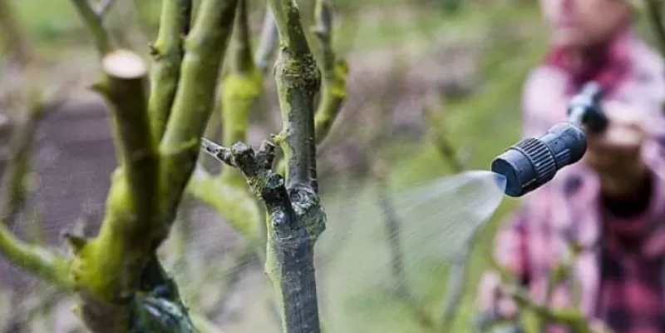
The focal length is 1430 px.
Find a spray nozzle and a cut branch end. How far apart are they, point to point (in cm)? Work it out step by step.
Spray nozzle: pixel (552, 145), depth ≈ 94.2 cm
Cut branch end: pixel (124, 65), depth ≈ 87.7 cm
Difference in the image plane ≈ 27.7 cm
Depth difference = 94.2 - 87.7 = 6.5 cm
Total distance = √(difference in the image plane² + depth difference²) = √(27.7² + 6.5²) = 28.5 cm
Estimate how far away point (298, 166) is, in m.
0.897
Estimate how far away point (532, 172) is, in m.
0.928
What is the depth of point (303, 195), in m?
0.893
